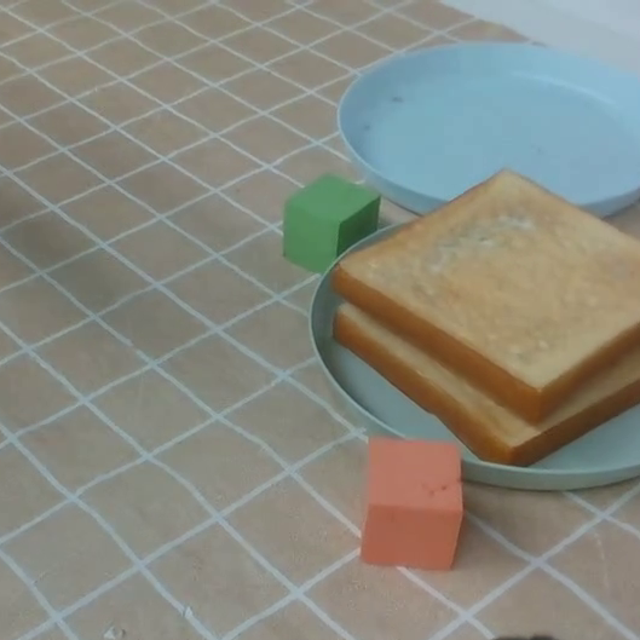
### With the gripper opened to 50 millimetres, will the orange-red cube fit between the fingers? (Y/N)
Y.

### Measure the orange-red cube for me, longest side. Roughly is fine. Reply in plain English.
The longest visible dimension of the orange-red cube is 49 millimetres.

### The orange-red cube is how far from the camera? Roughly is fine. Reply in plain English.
The range from the camera to the orange-red cube is 404 millimetres.

